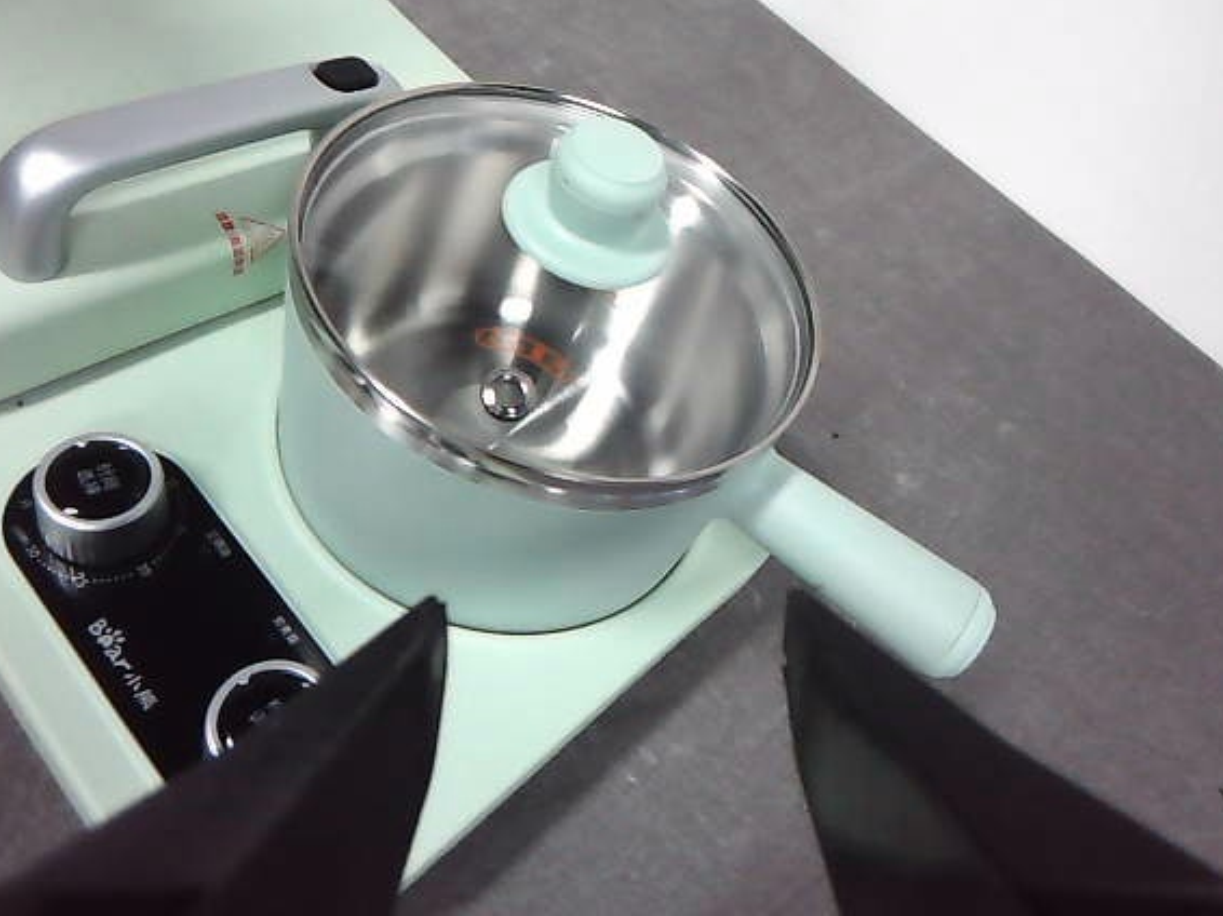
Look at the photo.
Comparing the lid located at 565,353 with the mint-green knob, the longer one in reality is the lid.
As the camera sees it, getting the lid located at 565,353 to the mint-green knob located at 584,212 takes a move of 0.8cm right, 3.5cm up and 5.9cm back.
